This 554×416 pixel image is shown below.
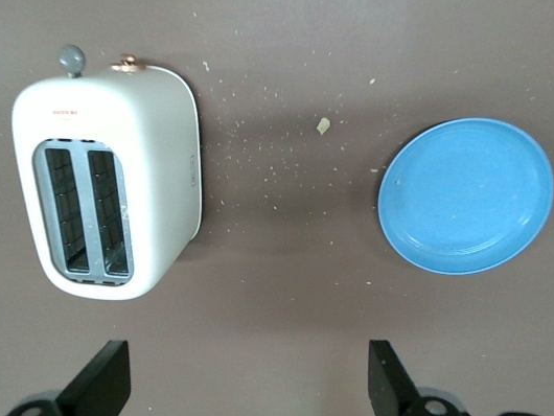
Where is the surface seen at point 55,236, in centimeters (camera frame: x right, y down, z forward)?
(-22.0, 2.8, 40.1)

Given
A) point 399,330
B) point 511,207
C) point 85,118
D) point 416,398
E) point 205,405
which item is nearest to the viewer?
point 416,398

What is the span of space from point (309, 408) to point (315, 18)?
1.891 feet

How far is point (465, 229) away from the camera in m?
0.51

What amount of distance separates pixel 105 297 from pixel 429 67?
1.407 feet

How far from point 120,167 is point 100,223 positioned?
0.228 ft

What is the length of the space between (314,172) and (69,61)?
293 mm

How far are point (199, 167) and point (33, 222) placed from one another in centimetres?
18.9

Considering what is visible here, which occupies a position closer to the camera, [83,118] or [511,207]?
[83,118]

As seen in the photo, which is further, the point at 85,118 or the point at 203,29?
the point at 203,29

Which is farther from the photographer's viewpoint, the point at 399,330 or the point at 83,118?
the point at 399,330

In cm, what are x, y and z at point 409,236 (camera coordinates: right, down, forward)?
(16.9, 3.7, 52.0)

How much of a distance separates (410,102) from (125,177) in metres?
0.32

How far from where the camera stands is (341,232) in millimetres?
537

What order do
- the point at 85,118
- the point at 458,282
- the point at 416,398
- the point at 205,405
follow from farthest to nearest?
1. the point at 205,405
2. the point at 458,282
3. the point at 85,118
4. the point at 416,398

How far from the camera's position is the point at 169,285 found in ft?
1.97

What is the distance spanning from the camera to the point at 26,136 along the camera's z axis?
35.8 centimetres

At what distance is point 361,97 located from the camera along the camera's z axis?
18.48 inches

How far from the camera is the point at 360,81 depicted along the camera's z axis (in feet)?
1.52

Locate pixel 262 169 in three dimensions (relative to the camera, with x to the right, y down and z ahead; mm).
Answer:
(-18, -49, 515)

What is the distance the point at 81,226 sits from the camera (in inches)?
16.70

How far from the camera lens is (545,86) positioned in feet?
1.46

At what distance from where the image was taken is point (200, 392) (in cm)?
67.4
